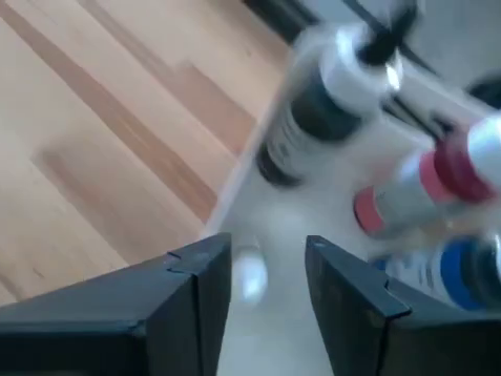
- After a horizontal flip (left swapped with right), which half of the image would the small bottle @ column 354, row 79 be in, left or right?
= left
- To drag a cursor across this photo from the pink-tipped bottle @ column 494, row 158 to the small bottle @ column 354, row 79, which way would you move the mouse, left or right?
= left
- With y measured upward from the image's bottom edge, which of the small bottle @ column 354, row 79 or the pink-tipped bottle @ column 494, row 158 comes first when sorting by y descending?
= the small bottle
